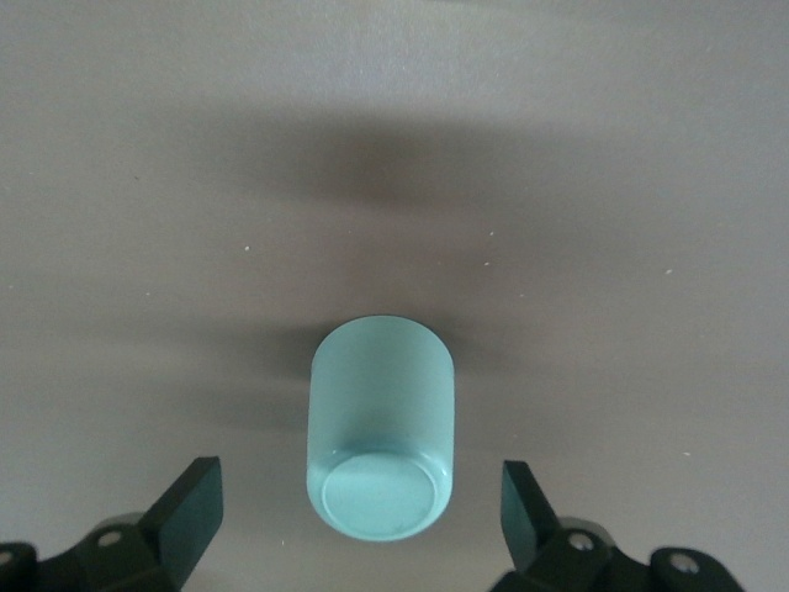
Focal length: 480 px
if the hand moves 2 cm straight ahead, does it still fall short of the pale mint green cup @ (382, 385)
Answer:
yes
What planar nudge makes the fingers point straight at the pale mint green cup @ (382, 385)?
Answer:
0 cm to the right / 2 cm up
